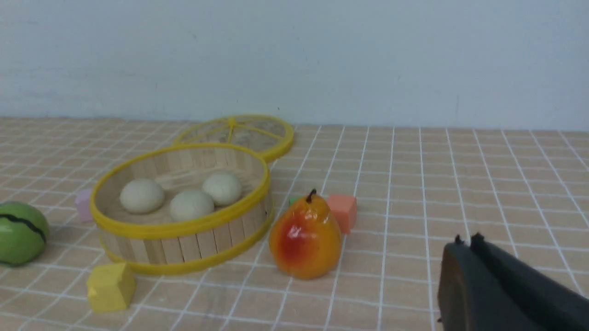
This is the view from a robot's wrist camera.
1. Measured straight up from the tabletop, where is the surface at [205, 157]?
1.8 inches
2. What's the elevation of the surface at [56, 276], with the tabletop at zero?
0.0 inches
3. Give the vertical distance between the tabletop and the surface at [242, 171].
1.1 inches
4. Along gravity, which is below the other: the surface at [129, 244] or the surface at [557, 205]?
the surface at [557, 205]
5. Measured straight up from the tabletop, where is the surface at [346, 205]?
1.4 inches
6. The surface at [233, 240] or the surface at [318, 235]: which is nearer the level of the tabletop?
the surface at [233, 240]
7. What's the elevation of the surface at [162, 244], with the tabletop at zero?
1.7 inches
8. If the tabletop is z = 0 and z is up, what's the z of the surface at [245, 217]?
1.8 inches
